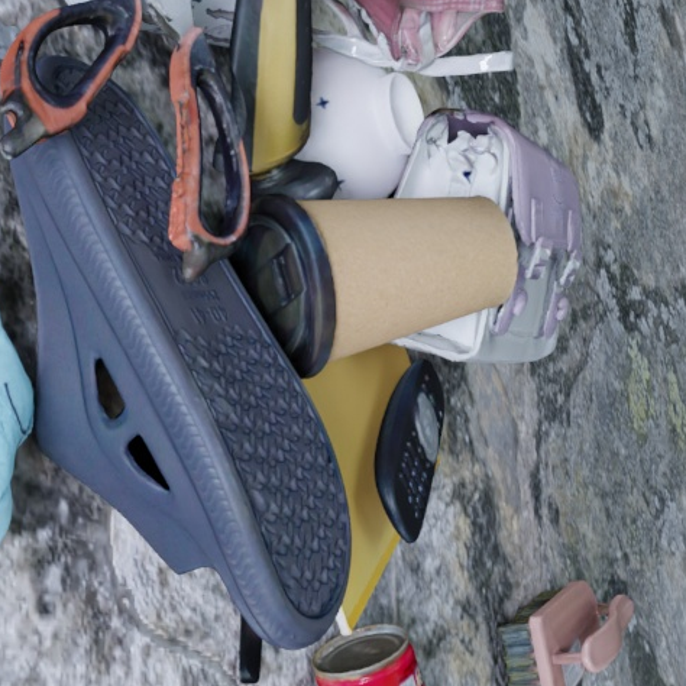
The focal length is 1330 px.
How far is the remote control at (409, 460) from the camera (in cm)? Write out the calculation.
Opposite edges: (424, 358), (396, 532)
Actual size parallel to the image plane ≈ 10.2 cm
Apparent size = √((424 − 396)² + (532 − 358)²) = 176 px
Depth = focal length × actual size / apparent size = 1330 × 10.2 / 176 = 77.1 cm
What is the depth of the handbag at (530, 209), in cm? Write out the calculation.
Opposite edges: (489, 114), (489, 364)
Actual size parallel to the image plane ≈ 15.6 cm
Apparent size = 364 − 114 = 250 px
Depth = focal length × actual size / apparent size = 1330 × 15.6 / 250 = 83.0 cm
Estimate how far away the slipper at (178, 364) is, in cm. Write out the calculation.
Opposite edges: (17, 154), (306, 645)
Actual size parallel to the image plane ≈ 24.0 cm
Apparent size = √((306 − 17)² + (645 − 154)²) = 570 px
Depth = focal length × actual size / apparent size = 1330 × 24.0 / 570 = 56.0 cm
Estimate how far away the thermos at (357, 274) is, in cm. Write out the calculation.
Opposite edges: (232, 265), (518, 265)
Actual size parallel to the image plane ≈ 14.5 cm
Apparent size = 518 − 232 = 286 px
Depth = focal length × actual size / apparent size = 1330 × 14.5 / 286 = 67.4 cm
